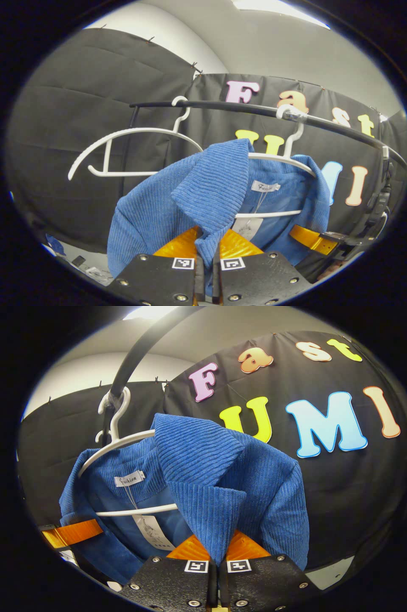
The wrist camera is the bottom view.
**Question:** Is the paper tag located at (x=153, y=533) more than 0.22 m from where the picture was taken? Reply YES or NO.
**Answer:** NO

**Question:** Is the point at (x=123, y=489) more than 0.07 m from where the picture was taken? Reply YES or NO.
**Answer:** YES

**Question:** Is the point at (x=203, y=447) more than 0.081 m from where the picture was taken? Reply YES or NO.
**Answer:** YES

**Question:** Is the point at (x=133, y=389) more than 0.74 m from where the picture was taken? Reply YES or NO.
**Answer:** YES

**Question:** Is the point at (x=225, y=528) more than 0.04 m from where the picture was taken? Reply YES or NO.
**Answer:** YES

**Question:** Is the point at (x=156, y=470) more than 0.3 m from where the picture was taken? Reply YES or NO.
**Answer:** NO

